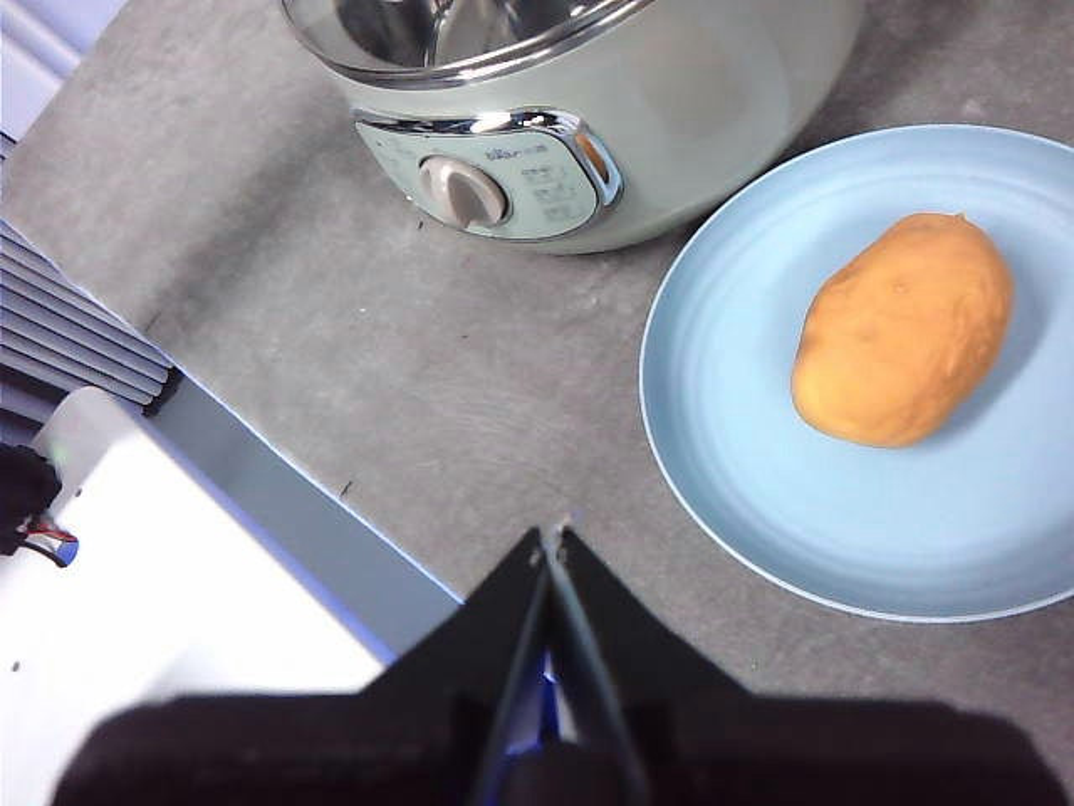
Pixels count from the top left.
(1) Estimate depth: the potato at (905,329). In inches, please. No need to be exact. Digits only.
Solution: 10
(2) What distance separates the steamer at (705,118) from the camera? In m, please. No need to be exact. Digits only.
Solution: 0.30
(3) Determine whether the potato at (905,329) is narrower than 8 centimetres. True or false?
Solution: True.
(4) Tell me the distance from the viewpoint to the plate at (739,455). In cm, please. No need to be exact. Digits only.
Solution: 31
